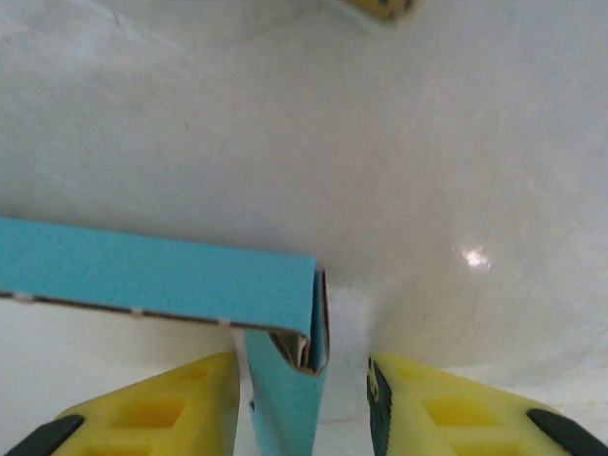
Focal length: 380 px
Estimate how far point <13, 395> lies from point <152, 322> in the physical scene. Answer in centimeters.
Answer:
Approx. 5.6 cm.
Estimate how far point <306, 140> lies from the folded teal corner wall at <286, 393> in the physical scene. Answer in centimeters.
Answer:
Approx. 5.6 cm.
Estimate how far point <478, 150> lies from point <331, 147> in the physical scene. Answer in centimeters.
Answer:
Approx. 2.7 cm.
Estimate how far point <194, 193> lies from point <59, 237> in the physical scene. Answer in centimeters.
Answer:
Approx. 3.0 cm.
What's the camera's distance to the folded teal corner wall at <286, 393>? Answer in centimeters.
Answer:
Approx. 8.6 cm.
Is the distance from the camera to point <13, 395> greater than the distance to point <194, 193>? (Y/N)
Answer:
Y.
